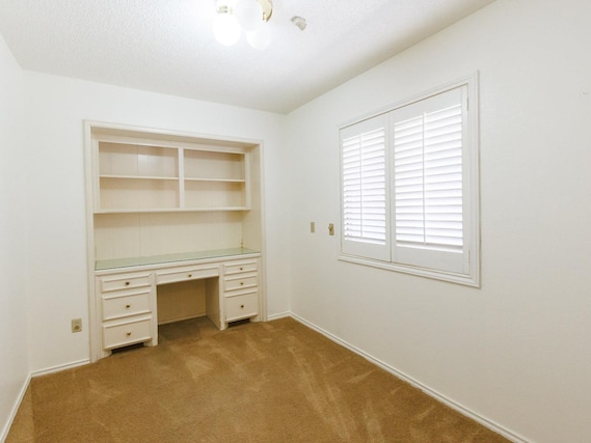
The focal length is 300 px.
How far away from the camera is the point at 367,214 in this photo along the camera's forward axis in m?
2.58

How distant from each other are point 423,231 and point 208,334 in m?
2.38

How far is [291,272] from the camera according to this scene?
370cm

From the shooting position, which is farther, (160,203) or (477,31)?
(160,203)

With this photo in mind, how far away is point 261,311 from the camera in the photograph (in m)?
3.50

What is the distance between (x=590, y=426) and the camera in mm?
1424

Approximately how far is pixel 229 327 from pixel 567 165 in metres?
3.14

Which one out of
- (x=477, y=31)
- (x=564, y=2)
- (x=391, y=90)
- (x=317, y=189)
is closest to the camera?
(x=564, y=2)

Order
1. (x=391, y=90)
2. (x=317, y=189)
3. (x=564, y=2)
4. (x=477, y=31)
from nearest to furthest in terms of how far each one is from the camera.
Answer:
(x=564, y=2) → (x=477, y=31) → (x=391, y=90) → (x=317, y=189)

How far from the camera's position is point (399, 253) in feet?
7.55

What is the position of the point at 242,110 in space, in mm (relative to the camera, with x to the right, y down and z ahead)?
(-614, -1279, 3395)

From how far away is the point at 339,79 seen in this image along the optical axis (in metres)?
2.71

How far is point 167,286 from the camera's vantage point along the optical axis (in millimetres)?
3411

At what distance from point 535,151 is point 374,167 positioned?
109cm

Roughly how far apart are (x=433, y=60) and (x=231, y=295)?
283 cm

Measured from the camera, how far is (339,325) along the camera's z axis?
2.93 meters

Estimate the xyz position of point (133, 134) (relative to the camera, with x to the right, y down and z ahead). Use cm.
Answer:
(-161, -86, 289)

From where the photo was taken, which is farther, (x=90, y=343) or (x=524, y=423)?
(x=90, y=343)

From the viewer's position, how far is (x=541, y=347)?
1569mm

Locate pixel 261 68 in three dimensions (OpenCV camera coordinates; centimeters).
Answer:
(-29, -127, 246)

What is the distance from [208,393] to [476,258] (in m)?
2.02

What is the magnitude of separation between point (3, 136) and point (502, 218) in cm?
312
